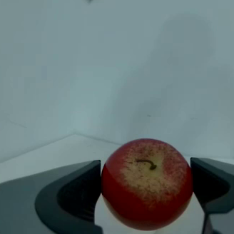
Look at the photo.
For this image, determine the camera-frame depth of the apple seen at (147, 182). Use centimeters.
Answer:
7.1 centimeters
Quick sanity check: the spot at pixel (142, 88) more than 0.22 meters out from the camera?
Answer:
yes
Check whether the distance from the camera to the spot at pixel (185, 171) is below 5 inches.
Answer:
yes
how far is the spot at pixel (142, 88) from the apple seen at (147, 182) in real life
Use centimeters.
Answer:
38.7 centimeters
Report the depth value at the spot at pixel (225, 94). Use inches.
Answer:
10.4 inches
